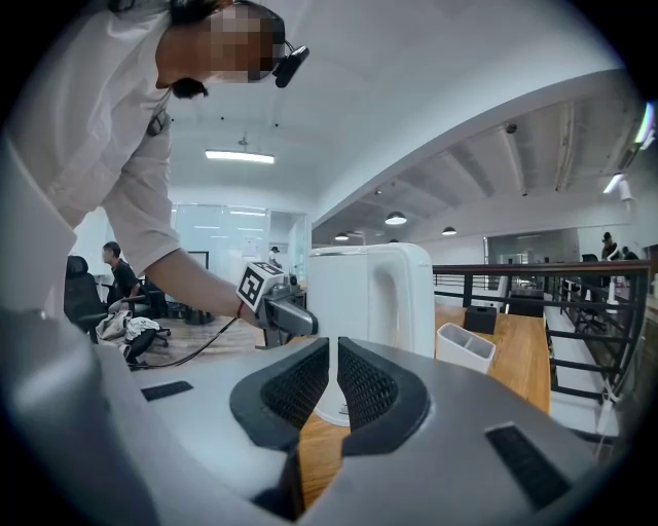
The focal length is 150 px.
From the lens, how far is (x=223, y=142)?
2.540m

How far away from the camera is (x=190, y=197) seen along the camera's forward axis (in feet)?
9.322

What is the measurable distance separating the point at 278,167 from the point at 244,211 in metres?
1.488

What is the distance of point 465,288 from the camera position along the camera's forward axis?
3.128 ft

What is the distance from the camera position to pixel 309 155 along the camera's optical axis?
3408mm

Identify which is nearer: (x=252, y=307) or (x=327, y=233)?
(x=252, y=307)

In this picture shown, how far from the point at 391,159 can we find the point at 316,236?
5041 millimetres

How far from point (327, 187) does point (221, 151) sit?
2.266m

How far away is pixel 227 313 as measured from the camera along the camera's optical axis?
0.274 m

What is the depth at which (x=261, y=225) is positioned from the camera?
3.633 m

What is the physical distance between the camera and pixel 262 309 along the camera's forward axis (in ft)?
0.772

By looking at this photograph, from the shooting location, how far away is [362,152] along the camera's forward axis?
2134 mm

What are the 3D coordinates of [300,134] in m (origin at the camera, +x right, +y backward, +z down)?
(-0.615, -2.757, -2.800)

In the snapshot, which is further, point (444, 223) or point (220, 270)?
point (444, 223)

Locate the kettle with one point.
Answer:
(365, 299)

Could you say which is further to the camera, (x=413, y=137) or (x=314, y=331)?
(x=413, y=137)

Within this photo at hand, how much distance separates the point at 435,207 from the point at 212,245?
761.2cm

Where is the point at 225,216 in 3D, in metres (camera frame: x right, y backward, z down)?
(-2.486, -3.251, -1.140)
